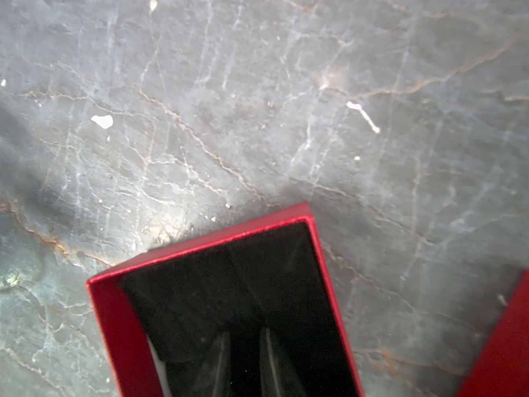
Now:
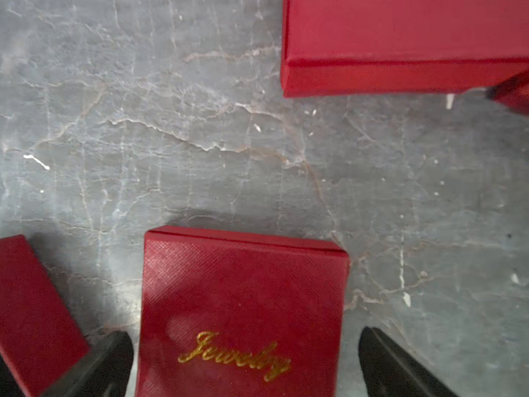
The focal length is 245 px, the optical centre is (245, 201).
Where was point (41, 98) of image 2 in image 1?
[403, 29]
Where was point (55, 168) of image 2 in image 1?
[388, 134]
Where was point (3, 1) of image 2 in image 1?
out of view
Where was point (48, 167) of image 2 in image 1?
[377, 130]
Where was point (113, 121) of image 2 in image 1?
[508, 96]
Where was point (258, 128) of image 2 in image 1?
out of view
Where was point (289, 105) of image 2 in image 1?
out of view
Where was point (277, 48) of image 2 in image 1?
out of view
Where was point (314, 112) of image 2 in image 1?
out of view
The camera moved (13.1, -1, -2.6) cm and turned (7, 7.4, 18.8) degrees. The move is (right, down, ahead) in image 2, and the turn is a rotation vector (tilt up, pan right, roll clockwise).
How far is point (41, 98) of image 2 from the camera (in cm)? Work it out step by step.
Match in image 1: (403, 29)
Lens distortion: small, but non-square pixels can throw off triangulation
Depth by eye ≈ 12.7 cm
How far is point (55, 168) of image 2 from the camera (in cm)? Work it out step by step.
Match in image 1: (388, 134)
Lens distortion: small
Corrected for the turn = (388, 134) rotated by (-7, -7.4, -18.8) degrees = (324, 134)
Parallax in x = 324 − 55 = 269 px
Pixels from centre = 324 − 245 = 79 px
Depth = (focal length × move right − pixels from centre × move ahead) / parallax = (245 × 13.1 − 79 × (-2.6)) / 269 = (3209.5 − (-205.4)) / 269 = 3414.9 / 269 = 12.7 cm
